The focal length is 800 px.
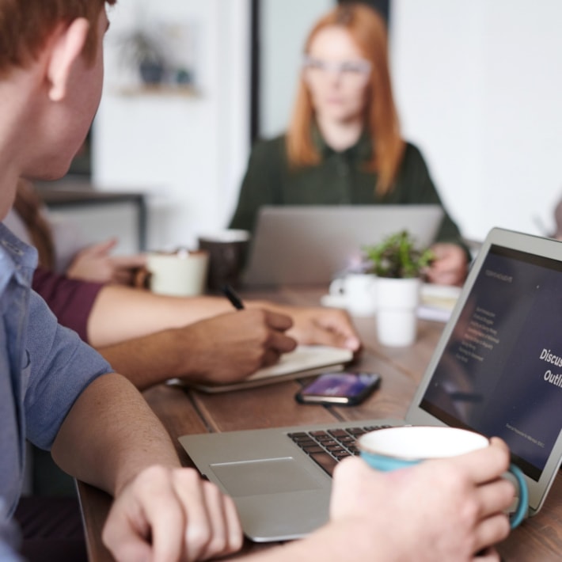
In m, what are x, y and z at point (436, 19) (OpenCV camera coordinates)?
(0.88, -1.47, 4.50)

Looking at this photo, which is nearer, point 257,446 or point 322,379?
point 257,446

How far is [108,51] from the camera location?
16.0 ft

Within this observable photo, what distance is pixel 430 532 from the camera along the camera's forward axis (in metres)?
0.52

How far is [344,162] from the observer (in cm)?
266

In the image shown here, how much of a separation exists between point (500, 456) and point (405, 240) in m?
0.88

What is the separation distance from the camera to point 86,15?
63cm

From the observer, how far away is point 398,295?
135 cm

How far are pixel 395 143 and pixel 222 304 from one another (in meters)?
1.45

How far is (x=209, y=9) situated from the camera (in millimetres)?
4969

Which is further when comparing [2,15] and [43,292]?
[43,292]

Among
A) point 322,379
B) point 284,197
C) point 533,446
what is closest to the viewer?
point 533,446

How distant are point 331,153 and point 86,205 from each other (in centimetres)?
177

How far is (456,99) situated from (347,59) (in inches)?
81.7

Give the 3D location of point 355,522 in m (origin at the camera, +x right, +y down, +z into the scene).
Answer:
(0.05, 0.16, 0.53)

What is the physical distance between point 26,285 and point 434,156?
4.23m

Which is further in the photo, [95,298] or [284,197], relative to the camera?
[284,197]

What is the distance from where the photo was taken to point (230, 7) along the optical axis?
5.05m

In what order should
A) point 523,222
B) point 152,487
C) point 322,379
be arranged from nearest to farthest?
point 152,487 → point 322,379 → point 523,222

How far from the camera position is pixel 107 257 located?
1.77 m

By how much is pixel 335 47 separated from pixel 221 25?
2622mm

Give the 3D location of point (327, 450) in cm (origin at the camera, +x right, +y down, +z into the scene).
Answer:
(5, 17, 79)

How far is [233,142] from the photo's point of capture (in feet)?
17.2
